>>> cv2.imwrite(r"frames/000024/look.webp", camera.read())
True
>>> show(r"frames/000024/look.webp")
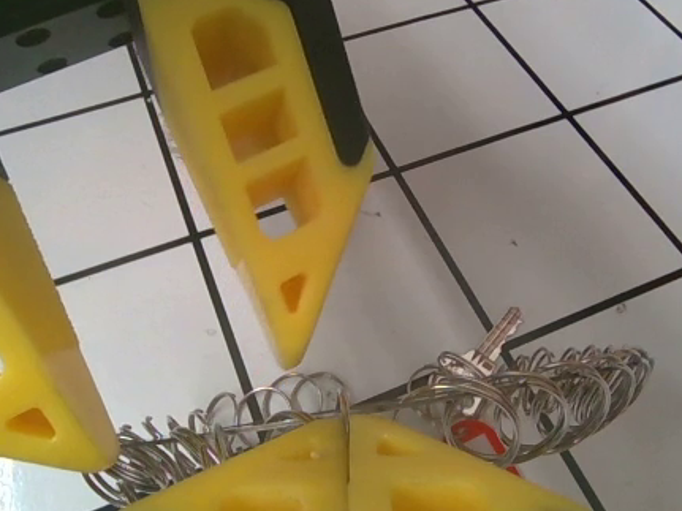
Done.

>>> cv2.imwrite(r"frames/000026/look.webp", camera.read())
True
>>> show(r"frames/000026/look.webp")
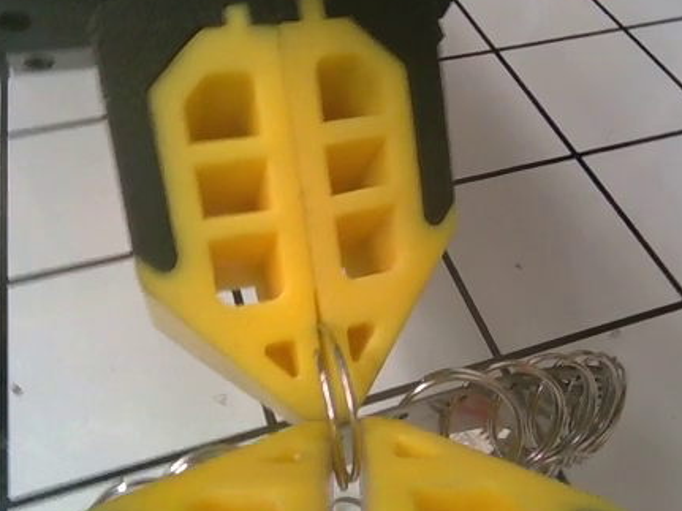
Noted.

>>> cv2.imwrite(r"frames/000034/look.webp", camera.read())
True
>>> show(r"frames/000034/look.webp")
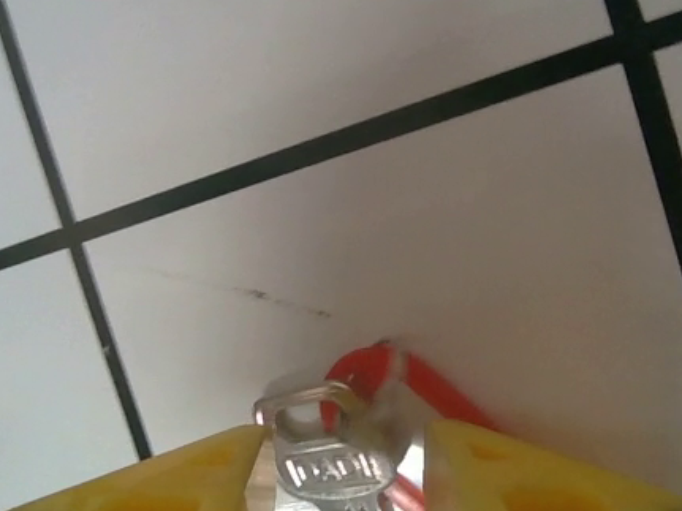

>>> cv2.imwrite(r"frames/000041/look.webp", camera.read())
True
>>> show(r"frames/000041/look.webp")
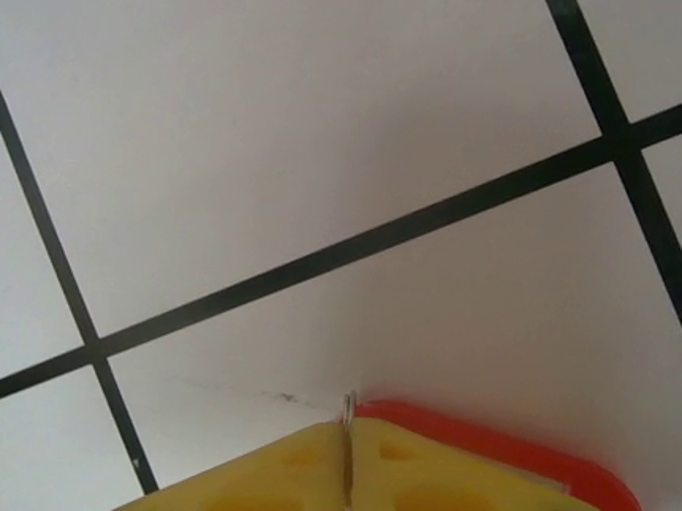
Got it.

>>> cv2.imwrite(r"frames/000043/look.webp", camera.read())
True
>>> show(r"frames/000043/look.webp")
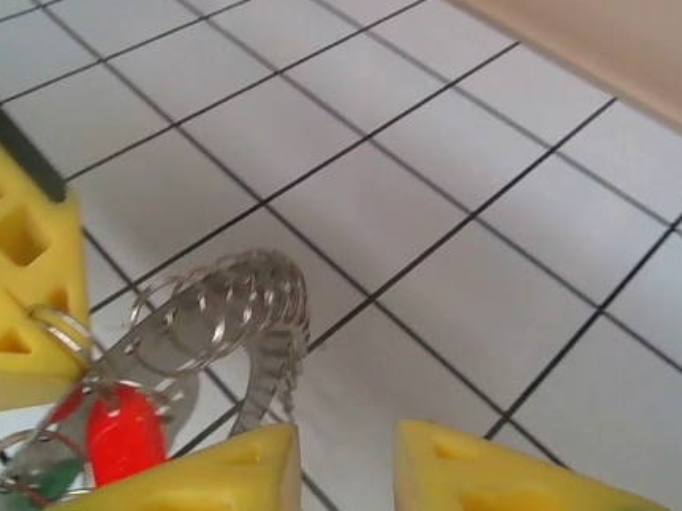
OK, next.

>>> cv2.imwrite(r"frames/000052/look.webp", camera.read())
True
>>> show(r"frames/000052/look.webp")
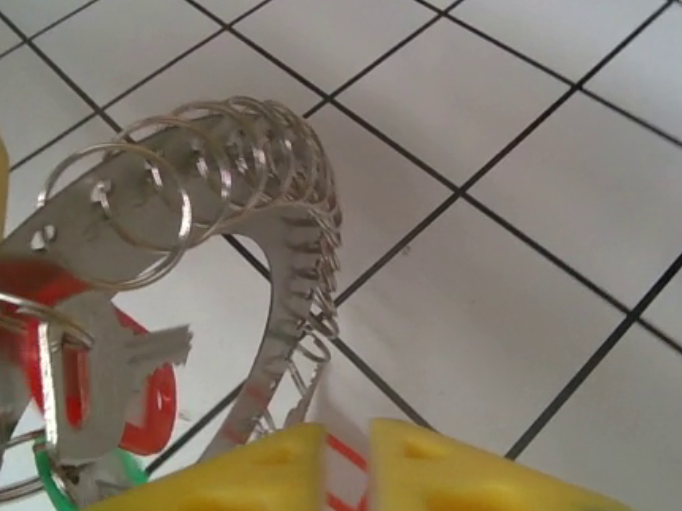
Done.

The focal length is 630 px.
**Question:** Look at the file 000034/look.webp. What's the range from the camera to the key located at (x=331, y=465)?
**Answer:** 4.1 inches.

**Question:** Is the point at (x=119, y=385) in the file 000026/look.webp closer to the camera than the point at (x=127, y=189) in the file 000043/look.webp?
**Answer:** Yes.

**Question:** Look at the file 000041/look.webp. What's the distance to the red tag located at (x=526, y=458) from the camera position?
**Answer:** 3.9 inches.

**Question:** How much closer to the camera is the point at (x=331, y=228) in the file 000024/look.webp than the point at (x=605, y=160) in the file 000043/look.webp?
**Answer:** 14.5 inches.

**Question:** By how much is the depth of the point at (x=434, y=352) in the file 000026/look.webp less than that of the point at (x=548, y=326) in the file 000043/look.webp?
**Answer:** 4.0 inches.

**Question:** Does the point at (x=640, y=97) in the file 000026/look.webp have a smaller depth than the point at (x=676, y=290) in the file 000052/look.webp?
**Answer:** No.

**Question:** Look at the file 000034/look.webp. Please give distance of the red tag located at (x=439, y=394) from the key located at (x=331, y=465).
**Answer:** 0.9 inches.

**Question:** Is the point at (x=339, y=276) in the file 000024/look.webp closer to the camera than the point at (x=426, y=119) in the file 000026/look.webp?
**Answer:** No.

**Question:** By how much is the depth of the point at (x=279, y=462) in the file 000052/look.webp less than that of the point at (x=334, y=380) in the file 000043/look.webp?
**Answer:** 10.4 inches.

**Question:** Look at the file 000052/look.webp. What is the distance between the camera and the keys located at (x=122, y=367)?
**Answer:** 4.3 inches.

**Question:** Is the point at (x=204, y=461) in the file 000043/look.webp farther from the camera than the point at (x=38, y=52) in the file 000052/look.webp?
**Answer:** No.

